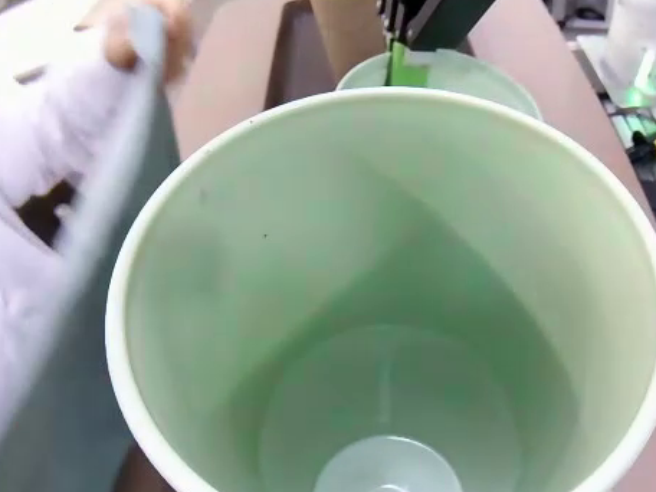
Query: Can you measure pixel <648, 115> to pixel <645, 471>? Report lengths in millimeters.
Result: 677
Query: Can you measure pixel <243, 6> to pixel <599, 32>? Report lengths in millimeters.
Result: 2079
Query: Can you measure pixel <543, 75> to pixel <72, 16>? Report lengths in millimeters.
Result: 1146
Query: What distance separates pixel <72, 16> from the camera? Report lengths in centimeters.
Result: 116.5
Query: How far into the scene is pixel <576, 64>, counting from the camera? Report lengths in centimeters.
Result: 66.9
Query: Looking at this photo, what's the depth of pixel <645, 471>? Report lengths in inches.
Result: 13.5
